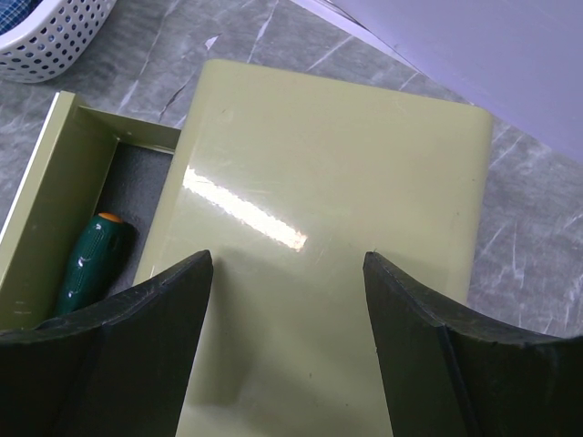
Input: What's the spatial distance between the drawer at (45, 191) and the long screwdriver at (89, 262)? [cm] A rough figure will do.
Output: 5 cm
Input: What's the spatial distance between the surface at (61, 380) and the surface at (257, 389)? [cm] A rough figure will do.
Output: 10 cm
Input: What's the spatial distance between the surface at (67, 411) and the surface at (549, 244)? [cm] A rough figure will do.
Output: 42 cm
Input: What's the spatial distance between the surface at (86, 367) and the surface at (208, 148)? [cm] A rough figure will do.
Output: 12 cm
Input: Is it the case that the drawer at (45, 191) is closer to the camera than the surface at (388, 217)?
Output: No
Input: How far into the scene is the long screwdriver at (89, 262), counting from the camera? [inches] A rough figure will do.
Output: 9 in
